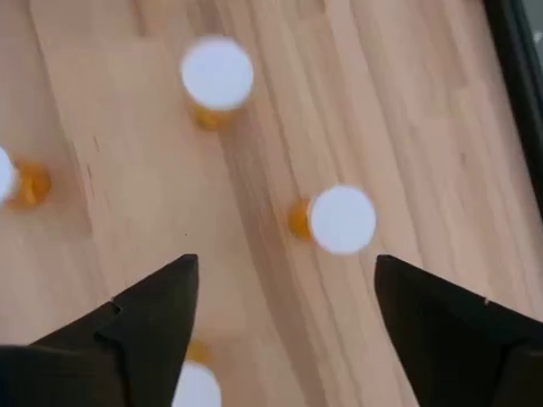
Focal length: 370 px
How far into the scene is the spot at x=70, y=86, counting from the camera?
approximately 270 millimetres

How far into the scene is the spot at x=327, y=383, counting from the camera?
approximately 303 millimetres

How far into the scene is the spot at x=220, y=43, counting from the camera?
approximately 232 millimetres

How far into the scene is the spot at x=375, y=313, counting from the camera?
approximately 315 millimetres

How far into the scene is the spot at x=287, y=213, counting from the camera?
approximately 302 millimetres

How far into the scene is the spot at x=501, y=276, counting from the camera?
approximately 345 millimetres

